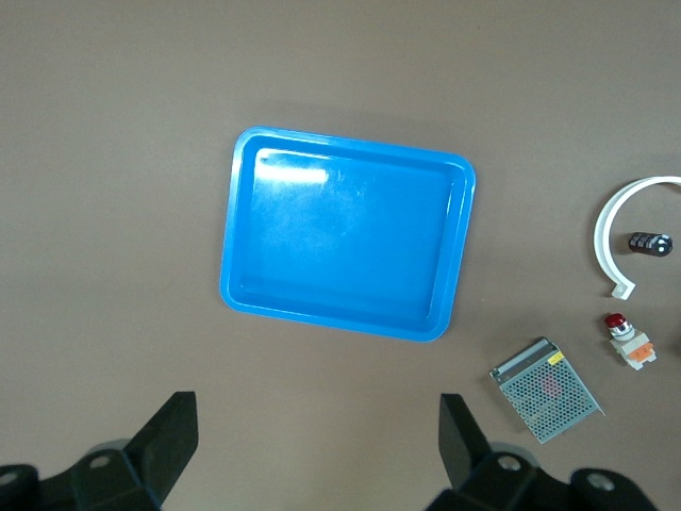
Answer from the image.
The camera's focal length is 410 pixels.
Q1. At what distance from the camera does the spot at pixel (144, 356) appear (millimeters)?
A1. Depth: 645 mm.

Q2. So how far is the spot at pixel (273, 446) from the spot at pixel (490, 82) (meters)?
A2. I'd say 0.631 m.

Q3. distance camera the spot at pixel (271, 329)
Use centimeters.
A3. About 62.8 cm from the camera.

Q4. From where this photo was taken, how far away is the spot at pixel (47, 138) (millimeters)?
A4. 605 mm from the camera.

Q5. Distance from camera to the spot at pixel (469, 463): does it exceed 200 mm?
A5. No.

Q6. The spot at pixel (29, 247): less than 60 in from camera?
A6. Yes.

